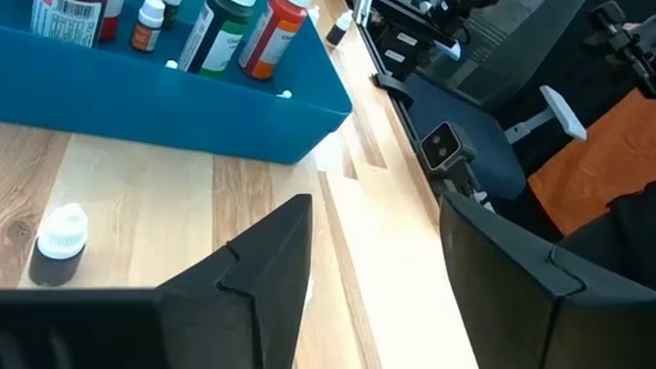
From the viewpoint of this photo, the printed label near 67,19 is twenty-four centimetres away.
Depth-wise, along the approach, the white cap near 59,246 lies in front of the fingers by five centimetres.
Relative to the end effector, the white cap near 59,246 falls on the left.
The side-to-side move that centers the gripper on the printed label near 67,19 is seventeen centimetres to the left.
